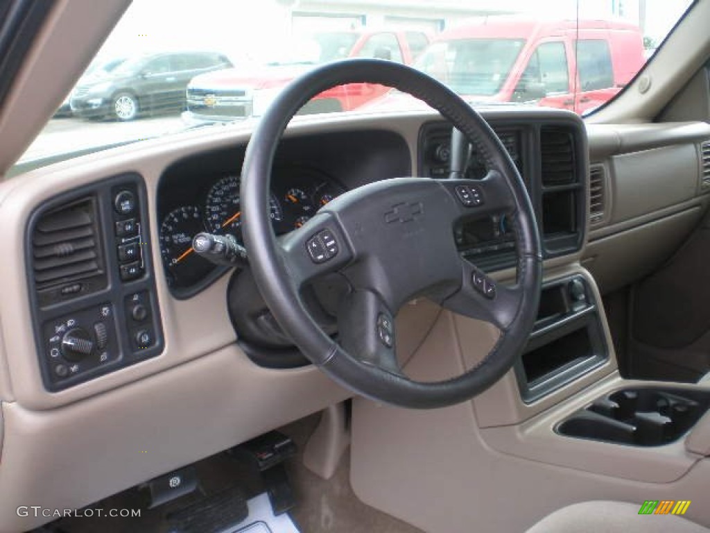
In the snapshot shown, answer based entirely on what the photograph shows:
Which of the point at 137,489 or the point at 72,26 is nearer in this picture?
the point at 72,26

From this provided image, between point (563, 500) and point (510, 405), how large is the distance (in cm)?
25

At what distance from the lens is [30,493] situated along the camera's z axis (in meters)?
1.31

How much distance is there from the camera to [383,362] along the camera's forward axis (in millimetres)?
1104

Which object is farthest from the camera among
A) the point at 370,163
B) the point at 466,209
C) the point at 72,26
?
the point at 370,163

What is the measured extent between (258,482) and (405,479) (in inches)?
15.8

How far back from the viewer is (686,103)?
3088 millimetres

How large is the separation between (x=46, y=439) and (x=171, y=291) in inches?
12.7

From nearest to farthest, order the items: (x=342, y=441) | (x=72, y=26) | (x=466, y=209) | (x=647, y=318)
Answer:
1. (x=72, y=26)
2. (x=466, y=209)
3. (x=342, y=441)
4. (x=647, y=318)

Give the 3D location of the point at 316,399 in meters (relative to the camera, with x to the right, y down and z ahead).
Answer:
(-0.09, 0.31, 1.72)

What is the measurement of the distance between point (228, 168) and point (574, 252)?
1052 millimetres

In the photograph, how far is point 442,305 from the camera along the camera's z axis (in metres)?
1.33

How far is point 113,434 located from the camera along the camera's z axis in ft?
4.41

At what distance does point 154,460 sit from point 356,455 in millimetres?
772

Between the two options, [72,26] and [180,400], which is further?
[180,400]

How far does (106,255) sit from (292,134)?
0.43 metres

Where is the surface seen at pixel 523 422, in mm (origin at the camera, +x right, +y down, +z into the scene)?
(410, 378, 1798)

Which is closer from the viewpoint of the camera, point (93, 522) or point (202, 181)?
point (202, 181)

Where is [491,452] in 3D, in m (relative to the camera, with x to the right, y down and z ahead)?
(0.33, 0.45, 1.80)

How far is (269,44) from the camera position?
1815 millimetres

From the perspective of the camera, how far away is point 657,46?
9.96 ft

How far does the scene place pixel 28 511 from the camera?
134 cm

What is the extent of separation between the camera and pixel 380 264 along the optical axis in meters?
1.18
